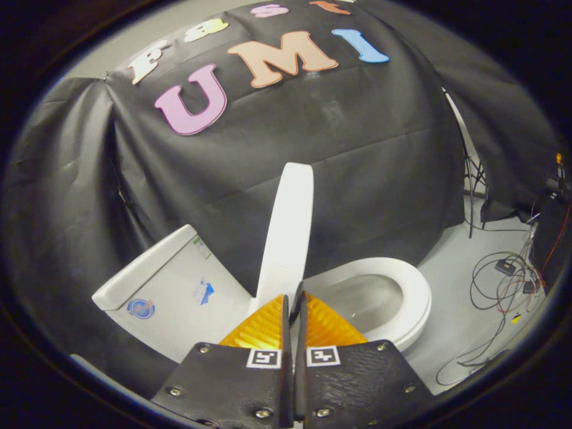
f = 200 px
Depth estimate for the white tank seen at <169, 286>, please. It's roughly 11.8 in from the lens.
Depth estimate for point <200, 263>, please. It's roughly 17.0 in from the lens.
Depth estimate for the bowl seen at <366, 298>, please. It's roughly 16.3 in from the lens.
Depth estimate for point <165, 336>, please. It's roughly 8.4 in from the lens.
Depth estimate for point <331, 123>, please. It's roughly 23.4 in from the lens.
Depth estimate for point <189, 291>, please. It's roughly 13.4 in from the lens.
